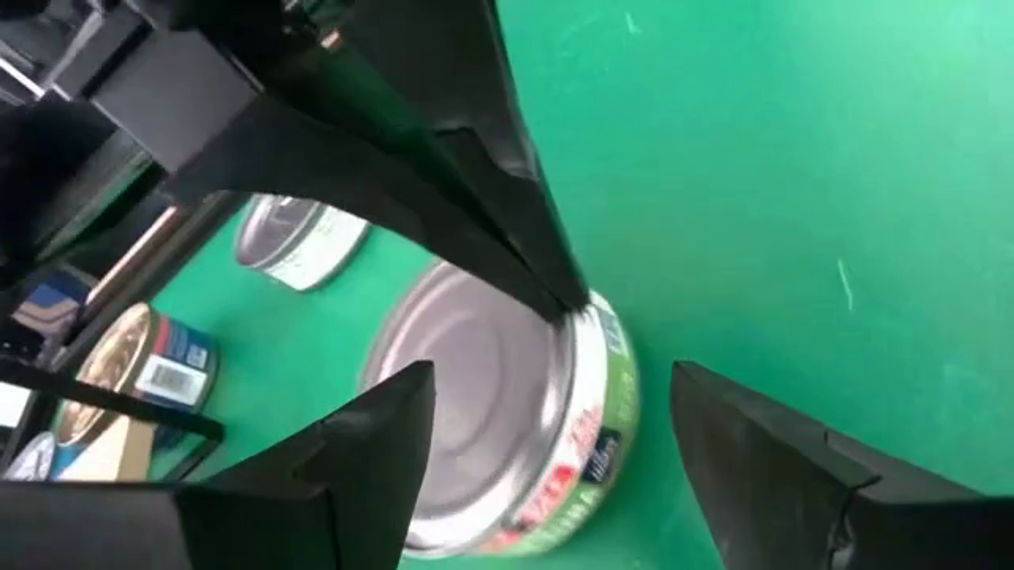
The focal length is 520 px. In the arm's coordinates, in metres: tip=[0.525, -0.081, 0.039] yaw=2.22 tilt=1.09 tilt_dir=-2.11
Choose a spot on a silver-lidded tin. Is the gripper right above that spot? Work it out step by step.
Silver-lidded tin: at (499, 420)
Spot straight below the gripper: (575, 389)
Error right in the image ≈ -0.022 m
Error up in the image ≈ -0.002 m
Image right, in the arm's axes = (cos(yaw), sin(yaw)) = (cos(2.22), sin(2.22)) = (-0.605, 0.797)
Image up, in the arm's axes = (-sin(yaw), cos(yaw)) = (-0.797, -0.605)
Move = error right × image right + error up × image up = -0.022 × (-0.605, 0.797) + (-0.002) × (-0.797, -0.605) = (0.015, -0.016) m
New position = tip + move = (0.525, -0.081) + (0.015, -0.016) = (0.540, -0.097) m
Length of the move = √(0.015² + (-0.016)²) = 0.022 m
Lined up (within 0.02 m)? 0.022 ≥ 0.02, so no
